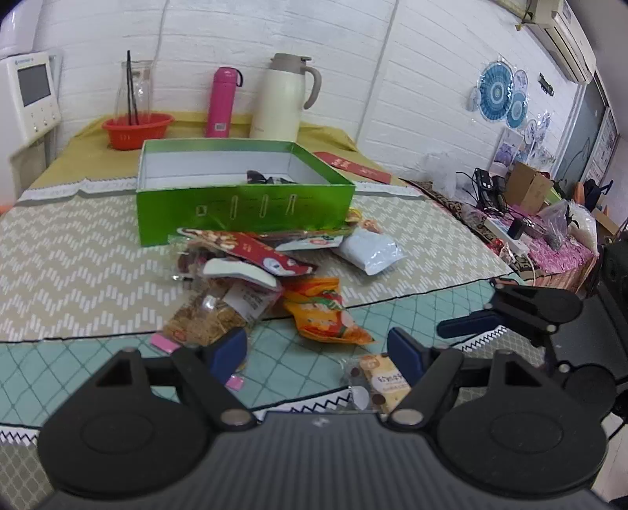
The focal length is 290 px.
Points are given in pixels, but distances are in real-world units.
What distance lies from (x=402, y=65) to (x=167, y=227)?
0.935 meters

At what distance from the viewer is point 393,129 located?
0.971 meters

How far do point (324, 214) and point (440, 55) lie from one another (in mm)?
936

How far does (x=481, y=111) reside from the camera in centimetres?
106.7

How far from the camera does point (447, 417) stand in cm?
5.5

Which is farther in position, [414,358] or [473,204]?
[473,204]

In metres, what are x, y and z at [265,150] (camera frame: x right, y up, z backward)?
(-0.106, 0.201, -0.504)

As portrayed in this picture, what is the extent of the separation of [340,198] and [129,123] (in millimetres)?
545

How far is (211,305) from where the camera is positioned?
8.08 inches

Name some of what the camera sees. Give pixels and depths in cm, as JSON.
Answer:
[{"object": "red nut packet", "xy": [251, 246], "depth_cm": 24.6}, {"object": "seed bag", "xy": [207, 314], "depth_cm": 20.1}, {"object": "white packet", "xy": [371, 251], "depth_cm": 33.5}, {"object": "orange packet", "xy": [322, 309], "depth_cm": 25.4}, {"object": "pink flask", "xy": [221, 102], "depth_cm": 62.7}, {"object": "green box", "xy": [243, 200], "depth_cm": 31.7}]

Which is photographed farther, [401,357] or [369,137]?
[369,137]

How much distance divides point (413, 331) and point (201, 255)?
22.0 centimetres

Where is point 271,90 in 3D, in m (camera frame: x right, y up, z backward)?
(-0.134, 0.432, -0.642)

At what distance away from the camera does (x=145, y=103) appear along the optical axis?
1.689 feet

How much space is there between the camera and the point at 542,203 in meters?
1.347

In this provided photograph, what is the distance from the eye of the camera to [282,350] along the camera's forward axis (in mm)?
232

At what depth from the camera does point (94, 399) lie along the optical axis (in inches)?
1.98
